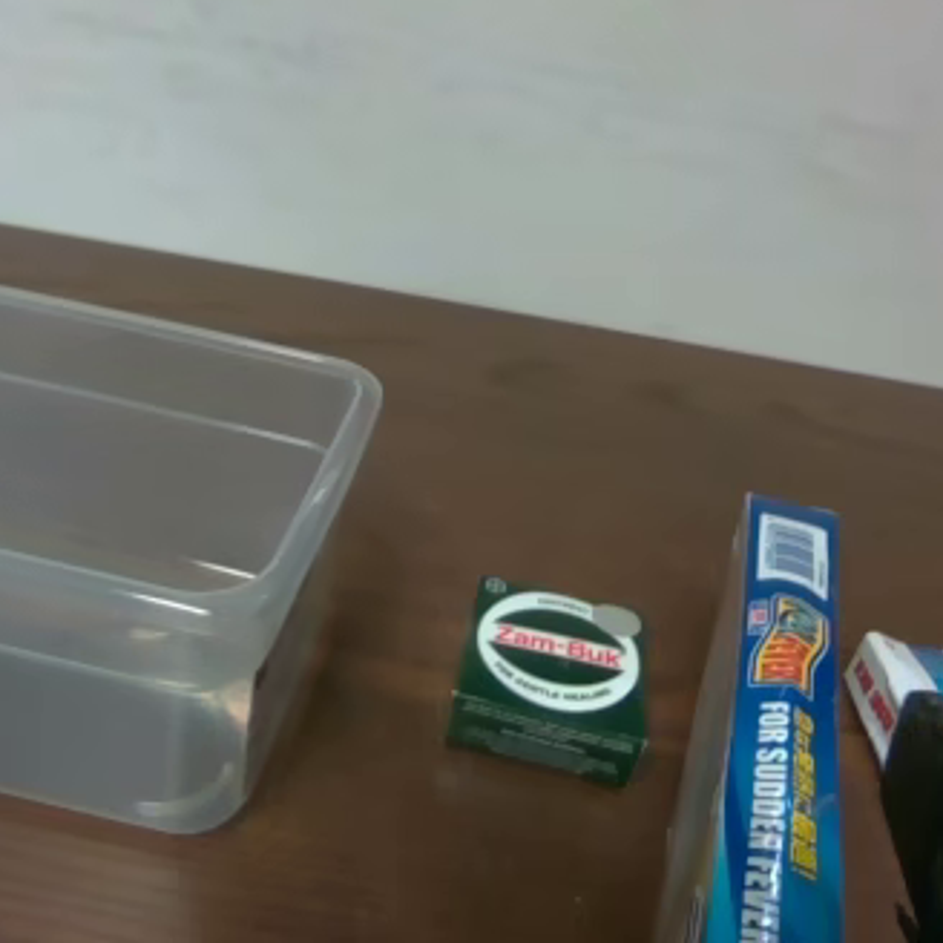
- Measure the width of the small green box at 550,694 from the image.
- 60 mm
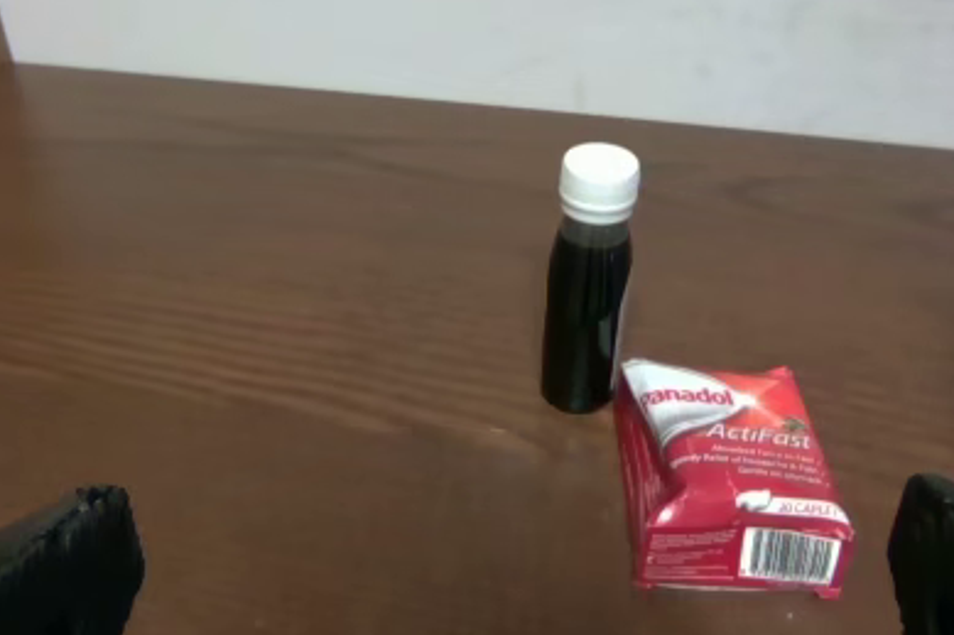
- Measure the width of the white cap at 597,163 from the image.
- 28 mm
